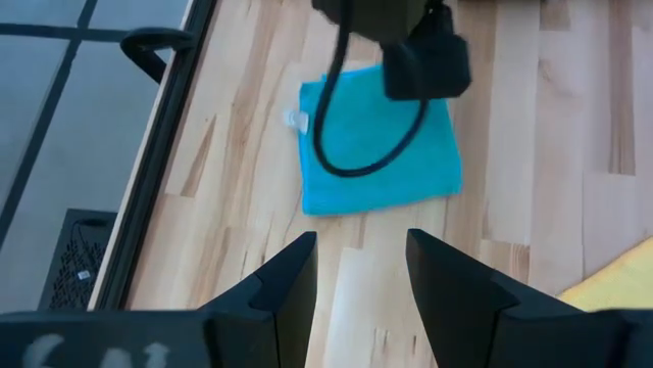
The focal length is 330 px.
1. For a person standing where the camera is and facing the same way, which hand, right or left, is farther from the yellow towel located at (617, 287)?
left
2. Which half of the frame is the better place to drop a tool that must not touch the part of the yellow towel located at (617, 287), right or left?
left
